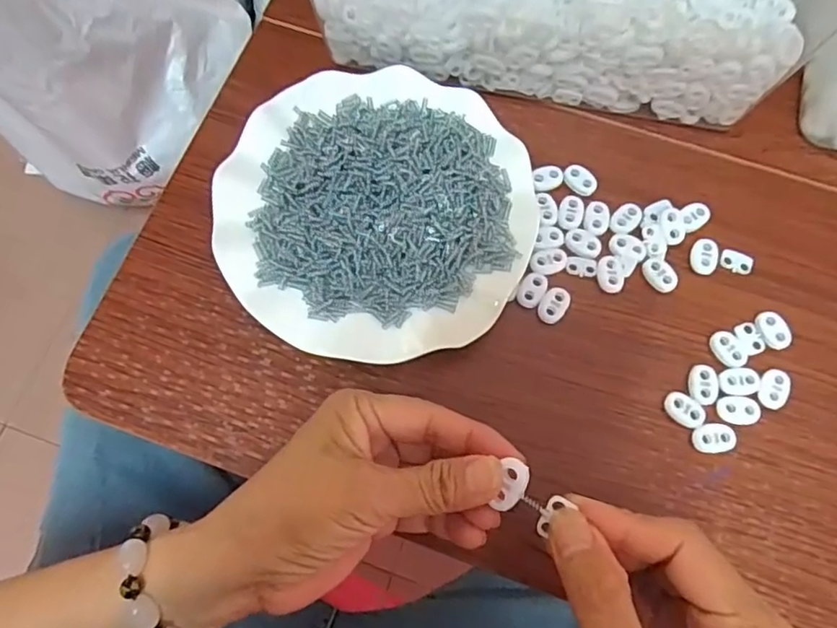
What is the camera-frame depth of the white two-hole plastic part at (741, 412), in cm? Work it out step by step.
Edges: (715, 409), (761, 411)
True size across the line of sight ≈ 2.5 cm
Size in pixels = sqrt((761 - 715)^2 + (411 - 409)^2) = 46 px
Focal length ≈ 580 px
Depth = focal length * true size / size in pixels = 580 * 2.5 / 46 = 31.5 cm
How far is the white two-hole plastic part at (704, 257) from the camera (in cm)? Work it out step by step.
Edges: (704, 238), (704, 275)
True size across the line of sight ≈ 2.3 cm
Size in pixels = 275 - 238 = 37 px
Depth = focal length * true size / size in pixels = 580 * 2.3 / 37 = 36.1 cm
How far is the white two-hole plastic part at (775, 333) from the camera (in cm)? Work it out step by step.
Edges: (764, 311), (784, 349)
True size across the line of sight ≈ 2.5 cm
Size in pixels = sqrt((784 - 764)^2 + (349 - 311)^2) = 43 px
Depth = focal length * true size / size in pixels = 580 * 2.5 / 43 = 33.7 cm
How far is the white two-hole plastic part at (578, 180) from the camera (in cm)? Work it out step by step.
Edges: (565, 168), (594, 192)
True size across the line of sight ≈ 2.3 cm
Size in pixels = sqrt((594 - 565)^2 + (192 - 168)^2) = 38 px
Depth = focal length * true size / size in pixels = 580 * 2.3 / 38 = 35.1 cm
